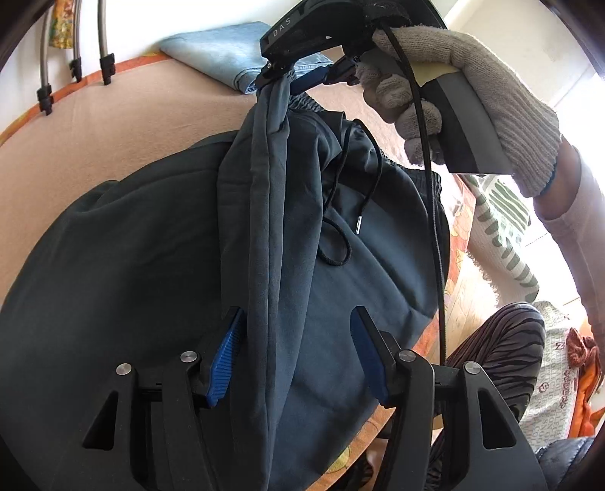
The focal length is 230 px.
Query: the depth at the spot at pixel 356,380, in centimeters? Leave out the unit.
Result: 14.2
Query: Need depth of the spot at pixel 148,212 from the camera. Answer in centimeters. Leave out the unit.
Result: 11.7
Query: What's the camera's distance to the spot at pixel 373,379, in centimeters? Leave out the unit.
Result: 7.5
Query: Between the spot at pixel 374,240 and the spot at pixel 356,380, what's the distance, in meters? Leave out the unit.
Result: 0.117
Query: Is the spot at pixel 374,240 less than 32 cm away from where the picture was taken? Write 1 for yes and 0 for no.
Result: 1
